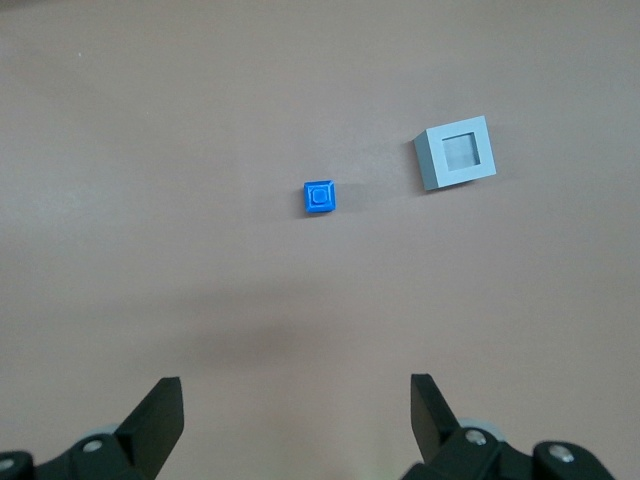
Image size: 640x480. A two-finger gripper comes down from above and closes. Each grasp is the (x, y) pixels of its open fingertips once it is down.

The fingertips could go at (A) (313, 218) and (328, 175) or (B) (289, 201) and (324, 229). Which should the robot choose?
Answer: A

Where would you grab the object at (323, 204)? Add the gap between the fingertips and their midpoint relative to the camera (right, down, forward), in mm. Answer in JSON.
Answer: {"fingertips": [[298, 198], [340, 195]], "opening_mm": 67, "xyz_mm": [-7, -69, 615]}

